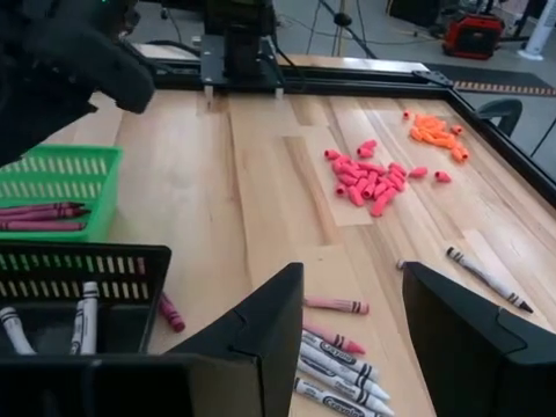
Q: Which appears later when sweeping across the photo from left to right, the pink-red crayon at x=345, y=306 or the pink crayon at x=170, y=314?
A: The pink-red crayon.
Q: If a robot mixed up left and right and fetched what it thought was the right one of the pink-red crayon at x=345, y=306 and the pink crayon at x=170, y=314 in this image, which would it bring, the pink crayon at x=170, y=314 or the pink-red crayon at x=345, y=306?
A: The pink crayon.
